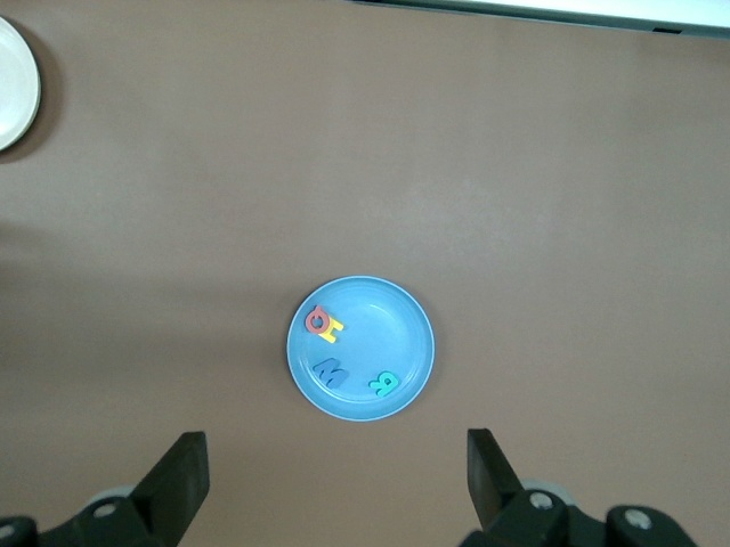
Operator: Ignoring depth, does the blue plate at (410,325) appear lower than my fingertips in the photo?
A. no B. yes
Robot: A
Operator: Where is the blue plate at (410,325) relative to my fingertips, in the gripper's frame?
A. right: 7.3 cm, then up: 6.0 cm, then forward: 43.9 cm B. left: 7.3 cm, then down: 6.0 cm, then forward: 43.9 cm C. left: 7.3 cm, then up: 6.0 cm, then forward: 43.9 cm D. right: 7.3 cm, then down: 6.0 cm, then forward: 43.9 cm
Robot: D
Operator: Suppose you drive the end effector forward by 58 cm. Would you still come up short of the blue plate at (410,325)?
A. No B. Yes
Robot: A
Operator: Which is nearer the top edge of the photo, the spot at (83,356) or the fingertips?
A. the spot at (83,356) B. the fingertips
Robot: A
